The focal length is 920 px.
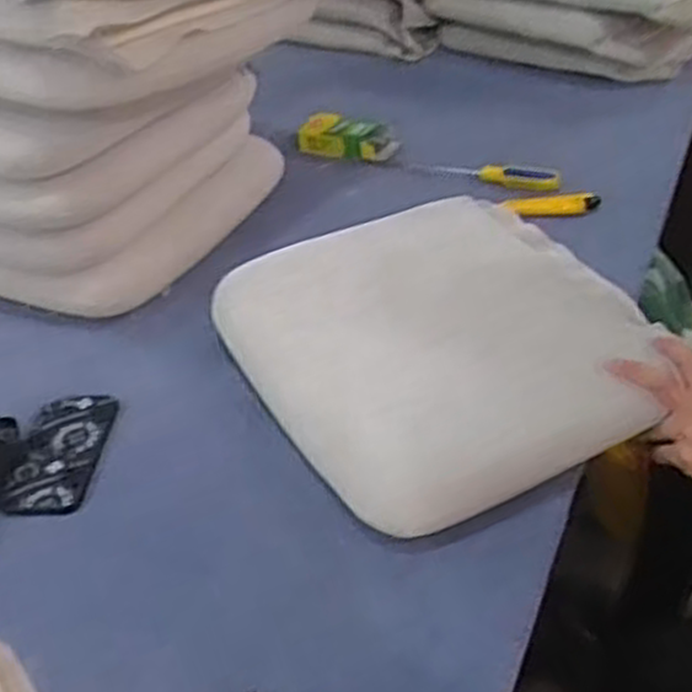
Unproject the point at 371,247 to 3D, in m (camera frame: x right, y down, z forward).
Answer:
(0.031, -0.118, 1.113)

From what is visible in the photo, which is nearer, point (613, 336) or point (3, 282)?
point (613, 336)

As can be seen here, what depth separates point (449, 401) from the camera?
0.88 meters

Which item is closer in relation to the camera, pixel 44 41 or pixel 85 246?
pixel 44 41

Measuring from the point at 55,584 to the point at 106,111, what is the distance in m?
0.55

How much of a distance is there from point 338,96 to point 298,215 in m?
0.43

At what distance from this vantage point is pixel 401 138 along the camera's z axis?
1.59 metres

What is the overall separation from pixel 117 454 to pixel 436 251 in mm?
440

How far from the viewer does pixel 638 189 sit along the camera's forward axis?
1.26 metres

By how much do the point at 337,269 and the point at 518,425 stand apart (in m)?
0.32

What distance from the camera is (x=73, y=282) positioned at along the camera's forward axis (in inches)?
46.23

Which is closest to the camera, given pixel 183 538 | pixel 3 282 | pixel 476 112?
pixel 183 538

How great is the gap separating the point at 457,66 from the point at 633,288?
791 millimetres

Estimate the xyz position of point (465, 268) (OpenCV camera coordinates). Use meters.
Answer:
(0.143, -0.092, 1.101)

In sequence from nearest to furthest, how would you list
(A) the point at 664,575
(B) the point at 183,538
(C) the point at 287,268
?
1. (B) the point at 183,538
2. (C) the point at 287,268
3. (A) the point at 664,575

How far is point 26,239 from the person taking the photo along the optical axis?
116.4 centimetres

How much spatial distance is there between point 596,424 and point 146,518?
45.1cm

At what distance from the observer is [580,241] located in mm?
1344

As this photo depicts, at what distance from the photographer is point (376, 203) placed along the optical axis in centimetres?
142.9

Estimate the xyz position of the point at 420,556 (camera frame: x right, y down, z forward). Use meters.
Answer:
(0.067, 0.189, 0.824)

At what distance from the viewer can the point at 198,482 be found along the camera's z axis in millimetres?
921

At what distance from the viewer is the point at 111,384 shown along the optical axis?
3.486 feet

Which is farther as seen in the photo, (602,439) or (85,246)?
(85,246)
